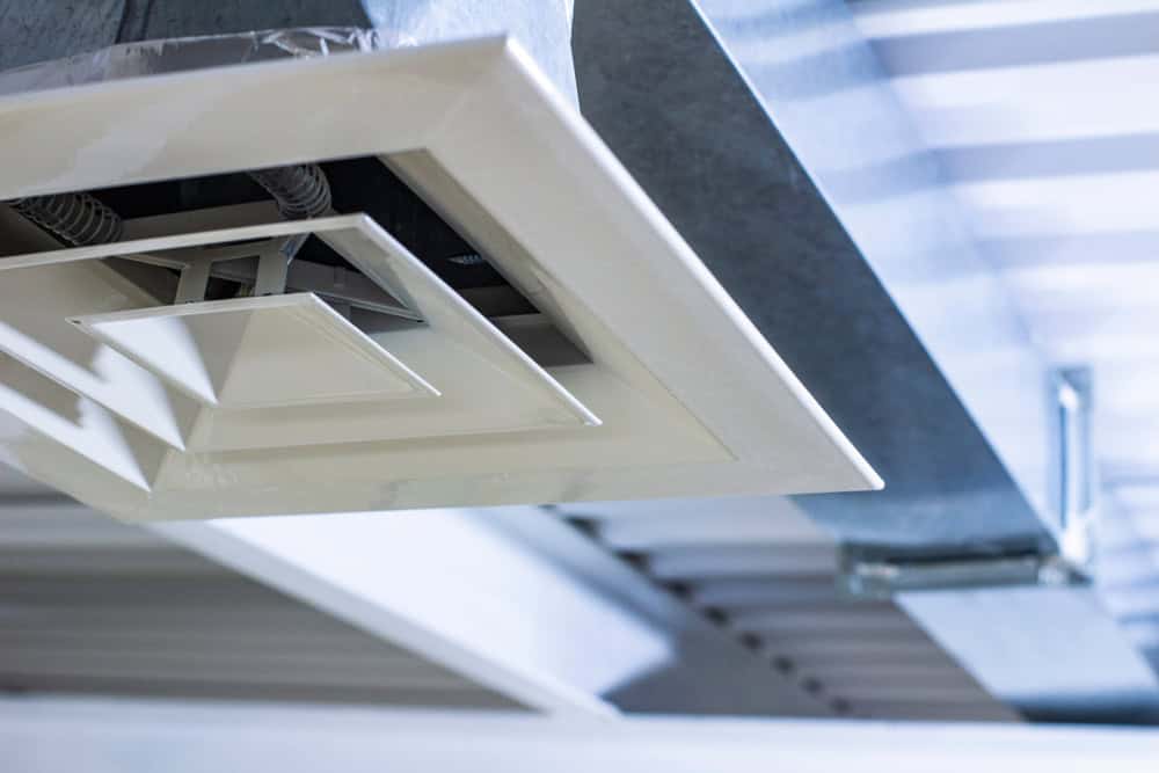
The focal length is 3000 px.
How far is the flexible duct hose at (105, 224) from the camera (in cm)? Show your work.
Opposite edges: (30, 222), (330, 188)
True span ≈ 15.3 cm
Span in pixels = √((330 - 30)² + (222 - 188)²) = 302 px
Distance = focal length · true span / span in pixels = 3000 · 15.3 / 302 = 152.0 cm
